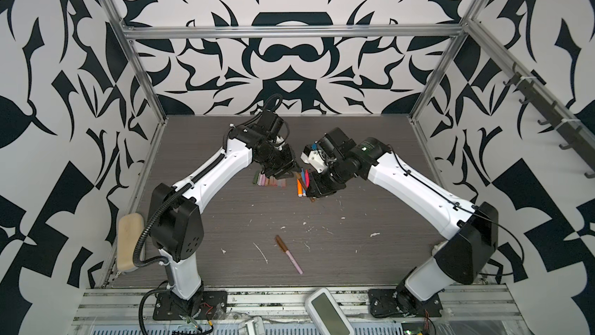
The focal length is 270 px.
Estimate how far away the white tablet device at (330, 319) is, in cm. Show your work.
Endpoints: (317, 327), (343, 311)
True size ≈ 8.1 cm
Size in pixels = √((343 − 317)² + (327 − 311)²) = 31 px
Distance = focal length × true size ÷ size in pixels = 270 × 8.1 ÷ 31 = 70.5 cm
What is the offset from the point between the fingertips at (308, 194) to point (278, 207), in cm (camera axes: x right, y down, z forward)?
-8.4, 8.1, 17.8
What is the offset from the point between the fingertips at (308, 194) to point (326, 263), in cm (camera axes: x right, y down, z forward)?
6.1, 22.3, 4.7
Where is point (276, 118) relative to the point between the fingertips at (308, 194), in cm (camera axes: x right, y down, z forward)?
-9.1, -21.3, -8.5
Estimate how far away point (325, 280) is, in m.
0.796
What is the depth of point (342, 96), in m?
1.206
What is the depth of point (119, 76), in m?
0.967
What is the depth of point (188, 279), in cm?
60.8
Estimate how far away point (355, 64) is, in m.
1.078
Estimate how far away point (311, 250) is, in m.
0.852
